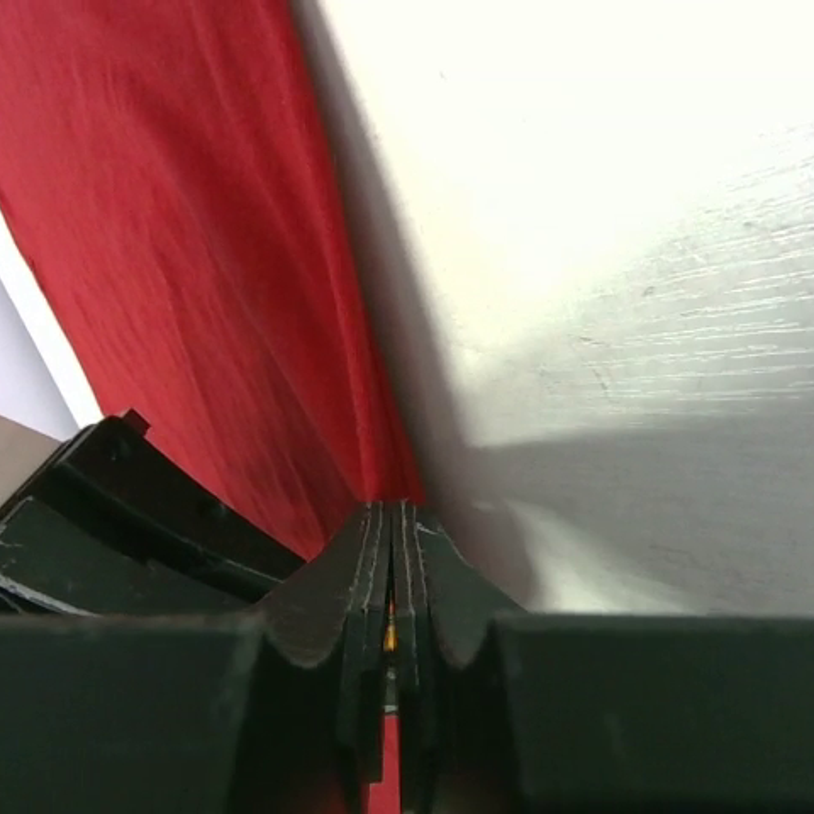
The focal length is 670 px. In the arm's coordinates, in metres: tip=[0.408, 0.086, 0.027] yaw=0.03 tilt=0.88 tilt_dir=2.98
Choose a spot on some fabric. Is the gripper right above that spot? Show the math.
Fabric: at (144, 139)
Going straight down, the gripper lands at: (456, 442)
Gap right in the picture ~ -0.152 m
Gap up in the picture ~ 0.031 m
Picture right, in the arm's axes = (cos(yaw), sin(yaw)) = (cos(0.03), sin(0.03)) = (1.000, 0.030)
Picture up, in the arm's axes = (-sin(yaw), cos(yaw)) = (-0.030, 1.000)
Move = gap right * picture right + gap up * picture up = -0.152 * (1.000, 0.030) + 0.031 * (-0.030, 1.000) = (-0.153, 0.026) m
New position = tip + move = (0.408, 0.086) + (-0.153, 0.026) = (0.255, 0.112) m
Distance to move = sqrt((-0.153)**2 + 0.026**2) = 0.155 m
Lined up (within 0.02 m)? 0.155 >= 0.02, so no
